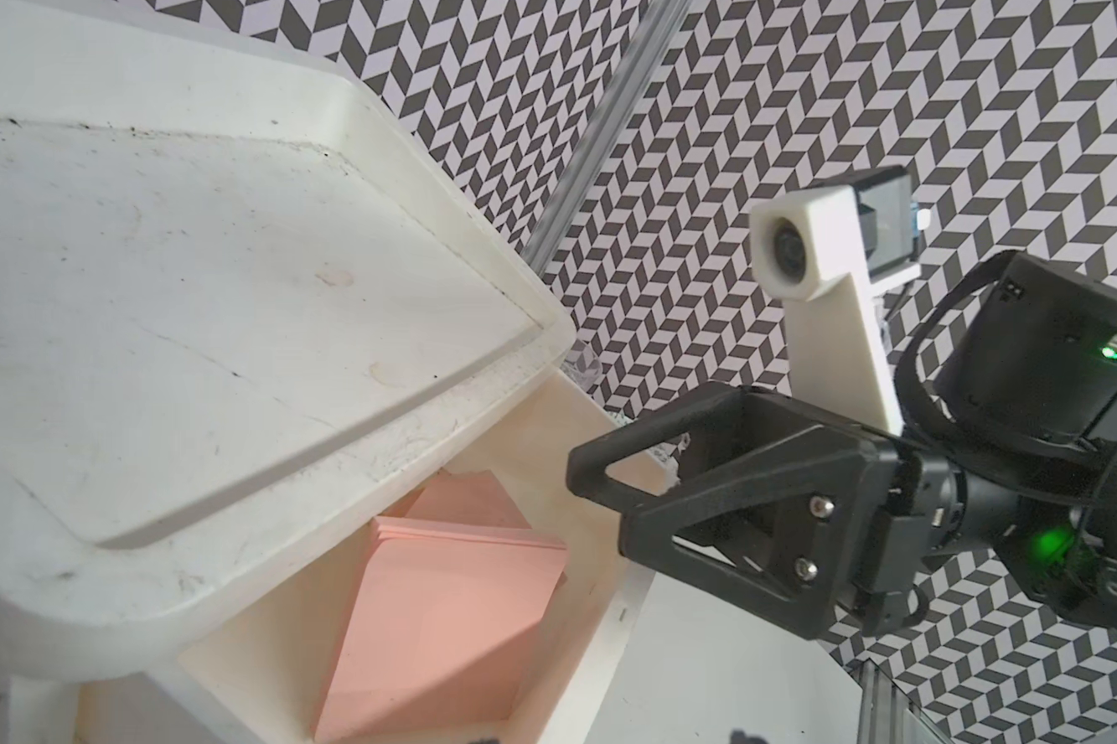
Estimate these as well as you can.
The object referred to as the pink notes is roughly 12.5 centimeters long.
Edge to edge, the pink notes spans 8.3 centimeters.
